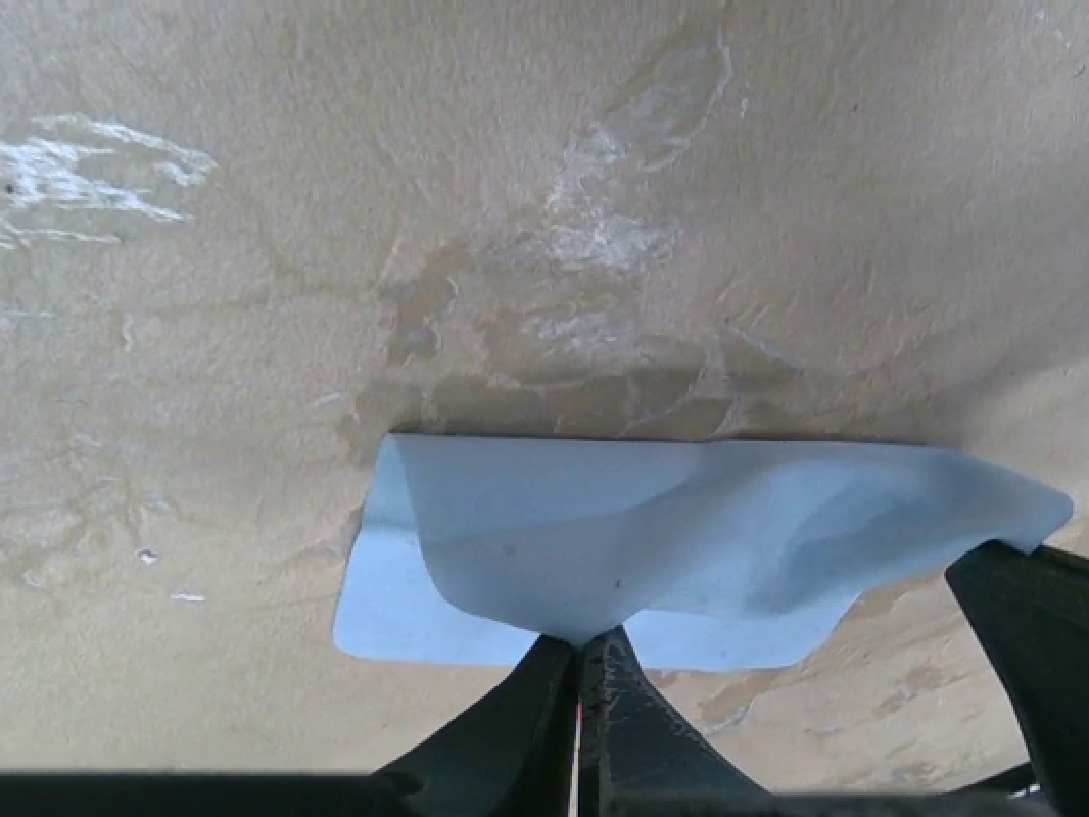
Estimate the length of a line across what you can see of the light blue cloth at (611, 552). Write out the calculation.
Actual size ≈ 12.3 cm
Opposite edges: (351, 548), (952, 559)
Apparent size = √((952 − 351)² + (559 − 548)²) = 601 px
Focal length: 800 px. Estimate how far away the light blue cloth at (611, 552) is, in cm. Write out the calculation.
Distance from the camera = focal length × actual size / apparent size = 800 × 12.3 / 601 = 16.4 cm
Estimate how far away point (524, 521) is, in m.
0.139
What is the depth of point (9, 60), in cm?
9.3
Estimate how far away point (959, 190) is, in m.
0.142
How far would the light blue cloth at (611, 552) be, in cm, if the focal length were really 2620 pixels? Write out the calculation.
Distance from the camera = focal length × actual size / apparent size = 2620 × 12.3 / 601 = 53.6 cm
